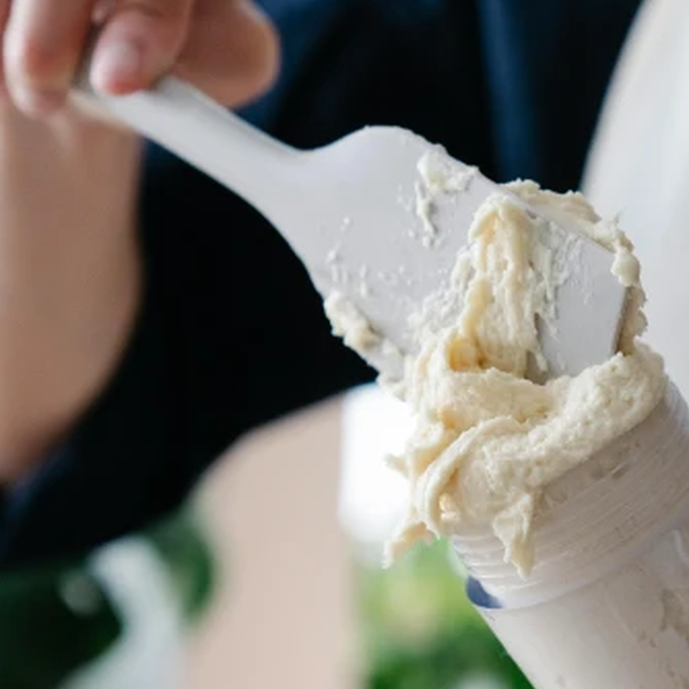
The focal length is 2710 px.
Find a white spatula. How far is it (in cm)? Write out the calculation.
Location: (372, 219)
Edge pixels: (79, 83), (615, 335)
Size in pixels = sqrt((615 - 79)**2 + (335 - 83)**2) = 592 px
Physical size ~ 15.0 cm
Depth = focal length * physical size / size in pixels = 2710 * 15.0 / 592 = 68.7 cm
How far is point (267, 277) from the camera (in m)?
0.975
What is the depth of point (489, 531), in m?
0.641
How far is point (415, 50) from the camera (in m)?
0.981
